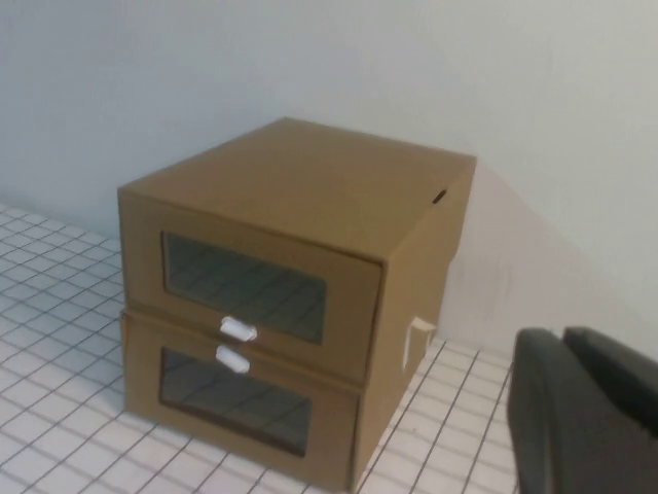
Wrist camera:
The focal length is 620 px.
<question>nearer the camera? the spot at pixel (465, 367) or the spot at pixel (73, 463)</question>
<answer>The spot at pixel (73, 463).</answer>
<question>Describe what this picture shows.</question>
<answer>A brown, box-like cabinet with two windowed fronts and white handles stands on a white tiled surface against a pale wall, with a blurry dark object at the lower right.</answer>
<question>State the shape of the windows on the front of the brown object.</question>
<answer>They are rectangular, wider than they are tall.</answer>
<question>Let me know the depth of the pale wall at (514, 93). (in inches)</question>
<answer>29.8 inches.</answer>
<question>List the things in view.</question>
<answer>Brown cabinet, tiled surface, pale wall, blurry dark object</answer>
